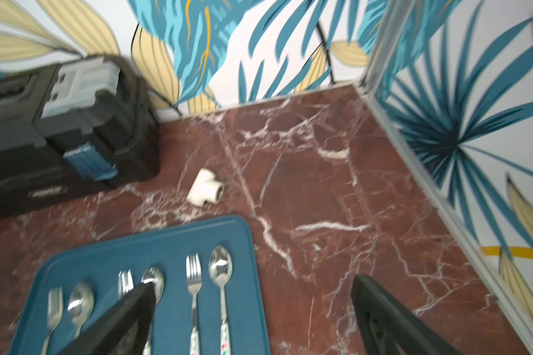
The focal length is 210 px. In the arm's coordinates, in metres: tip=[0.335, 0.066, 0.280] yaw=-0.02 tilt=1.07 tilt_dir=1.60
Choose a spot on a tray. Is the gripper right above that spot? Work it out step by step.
Tray: at (92, 263)
Spot straight below the gripper: (270, 310)
Offset right in the picture ≈ -0.314 m
Offset up in the picture ≈ 0.065 m
Picture right, in the arm's axes = (cos(yaw), sin(yaw)) = (cos(-0.02), sin(-0.02)) = (1.000, -0.020)
Picture up, in the arm's axes = (-sin(yaw), cos(yaw)) = (0.020, 1.000)
Move = offset right * picture right + offset up * picture up = -0.314 * (1.000, -0.020) + 0.065 * (0.020, 1.000) = (-0.313, 0.071) m
Goal = tip + move = (0.335, 0.066) + (-0.313, 0.071) = (0.022, 0.137) m
Distance to move = sqrt((-0.313)^2 + 0.071^2) = 0.321 m
Lined up (within 0.02 m)? 0.321 >= 0.02, so no
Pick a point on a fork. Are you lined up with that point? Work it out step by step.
Fork: at (193, 263)
Spot straight below the gripper: (270, 310)
Offset right in the picture ≈ -0.128 m
Offset up in the picture ≈ 0.062 m
Picture right, in the arm's axes = (cos(yaw), sin(yaw)) = (cos(-0.02), sin(-0.02)) = (1.000, -0.020)
Picture up, in the arm's axes = (-sin(yaw), cos(yaw)) = (0.020, 1.000)
Move = offset right * picture right + offset up * picture up = -0.128 * (1.000, -0.020) + 0.062 * (0.020, 1.000) = (-0.127, 0.065) m
Goal = tip + move = (0.335, 0.066) + (-0.127, 0.065) = (0.208, 0.131) m
Distance to move = sqrt((-0.127)^2 + 0.065^2) = 0.143 m
Lined up (within 0.02 m)? 0.143 >= 0.02, so no
